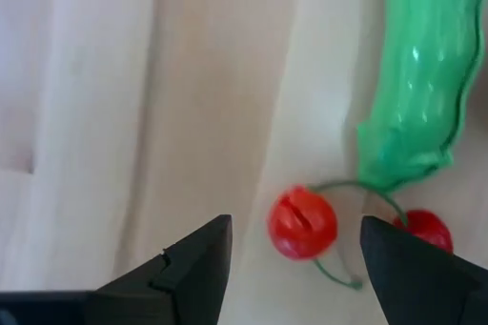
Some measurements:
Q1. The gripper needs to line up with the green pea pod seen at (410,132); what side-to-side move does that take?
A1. right 3.5 centimetres

